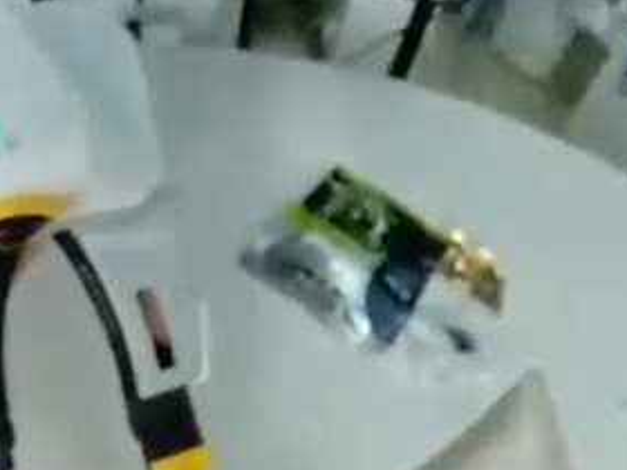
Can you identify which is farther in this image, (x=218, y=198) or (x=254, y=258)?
(x=218, y=198)

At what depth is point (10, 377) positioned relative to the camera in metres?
0.218

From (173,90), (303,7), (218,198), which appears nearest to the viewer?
(218,198)

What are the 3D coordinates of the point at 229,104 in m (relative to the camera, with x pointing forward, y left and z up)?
(0.458, 0.076, 0.133)

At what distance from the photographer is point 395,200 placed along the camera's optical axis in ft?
1.383

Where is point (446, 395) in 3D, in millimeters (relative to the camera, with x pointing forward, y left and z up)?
(298, -92, -100)

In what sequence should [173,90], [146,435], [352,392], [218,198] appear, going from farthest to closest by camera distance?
[173,90] > [218,198] > [352,392] > [146,435]

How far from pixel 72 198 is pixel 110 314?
2.32 inches

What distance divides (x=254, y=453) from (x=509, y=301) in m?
0.259

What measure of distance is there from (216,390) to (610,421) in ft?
1.119

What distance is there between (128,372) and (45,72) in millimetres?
99

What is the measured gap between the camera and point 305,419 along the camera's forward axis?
25.6 centimetres

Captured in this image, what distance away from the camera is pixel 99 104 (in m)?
0.086

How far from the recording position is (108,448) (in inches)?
8.26

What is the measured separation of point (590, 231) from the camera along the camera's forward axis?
0.534 metres

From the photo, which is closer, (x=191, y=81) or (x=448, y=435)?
(x=448, y=435)

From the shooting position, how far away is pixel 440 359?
31.6cm

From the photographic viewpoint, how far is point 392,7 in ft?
5.751

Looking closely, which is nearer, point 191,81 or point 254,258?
point 254,258

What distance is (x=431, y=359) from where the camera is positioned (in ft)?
1.028

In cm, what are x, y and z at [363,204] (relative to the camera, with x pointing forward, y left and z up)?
(39.8, -4.2, 2.6)

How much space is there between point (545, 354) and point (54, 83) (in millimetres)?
390

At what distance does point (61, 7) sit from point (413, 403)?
0.278m
